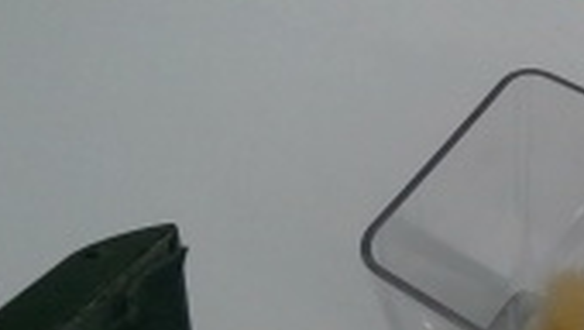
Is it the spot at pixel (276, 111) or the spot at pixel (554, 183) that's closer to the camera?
The spot at pixel (554, 183).
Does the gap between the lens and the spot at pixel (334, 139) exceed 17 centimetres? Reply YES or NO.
YES.
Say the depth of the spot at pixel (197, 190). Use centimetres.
Roughly 30.0 centimetres.
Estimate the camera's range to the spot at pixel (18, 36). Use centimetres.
Roughly 38.3 centimetres.
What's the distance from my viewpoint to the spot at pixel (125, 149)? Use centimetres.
Roughly 32.2 centimetres.
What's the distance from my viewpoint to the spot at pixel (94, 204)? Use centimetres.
Roughly 30.7 centimetres.
